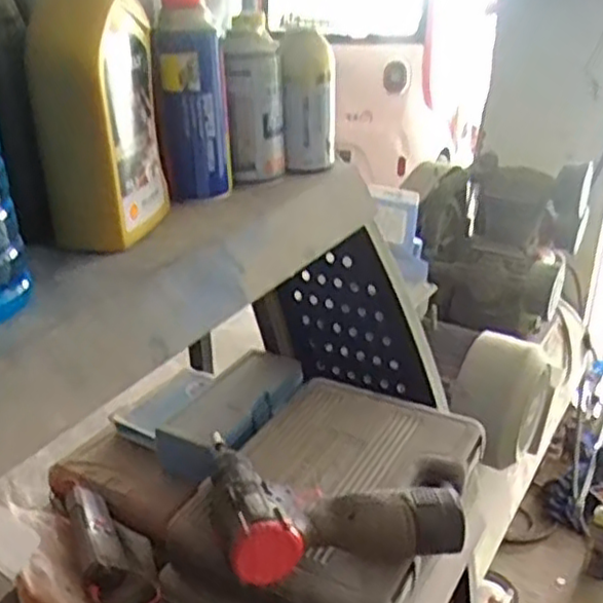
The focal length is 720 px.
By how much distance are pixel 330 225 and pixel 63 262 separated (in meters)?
0.254

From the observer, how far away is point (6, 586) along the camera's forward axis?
50.4 centimetres

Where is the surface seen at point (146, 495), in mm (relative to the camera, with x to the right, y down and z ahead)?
(-168, 210, 761)

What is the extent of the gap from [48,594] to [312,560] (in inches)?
9.62

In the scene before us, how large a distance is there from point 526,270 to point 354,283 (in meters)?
0.822

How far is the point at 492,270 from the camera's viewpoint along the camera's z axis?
5.293 ft

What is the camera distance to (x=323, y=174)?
0.730 m

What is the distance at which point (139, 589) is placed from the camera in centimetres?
67.3

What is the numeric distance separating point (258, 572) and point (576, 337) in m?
1.930

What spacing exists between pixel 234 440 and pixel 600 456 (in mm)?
1703

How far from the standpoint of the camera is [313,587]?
57.0 centimetres

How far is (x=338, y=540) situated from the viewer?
57.2 centimetres

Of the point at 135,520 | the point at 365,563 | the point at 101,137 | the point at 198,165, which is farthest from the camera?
the point at 135,520

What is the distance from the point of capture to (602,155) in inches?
95.36

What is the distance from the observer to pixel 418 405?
79.6 cm

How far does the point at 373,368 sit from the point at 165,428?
264mm

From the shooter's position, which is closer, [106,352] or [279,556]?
[106,352]

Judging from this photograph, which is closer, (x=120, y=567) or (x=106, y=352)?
(x=106, y=352)

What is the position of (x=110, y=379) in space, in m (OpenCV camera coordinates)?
(-0.123, 0.050, 0.457)

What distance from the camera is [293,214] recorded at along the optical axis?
0.647m

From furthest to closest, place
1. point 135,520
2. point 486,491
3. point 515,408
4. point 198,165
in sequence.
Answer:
point 486,491 > point 515,408 > point 135,520 > point 198,165

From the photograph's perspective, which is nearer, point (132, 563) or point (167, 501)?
point (132, 563)

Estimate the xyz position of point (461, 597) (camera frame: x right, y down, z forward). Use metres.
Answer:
(0.211, 0.389, 0.930)
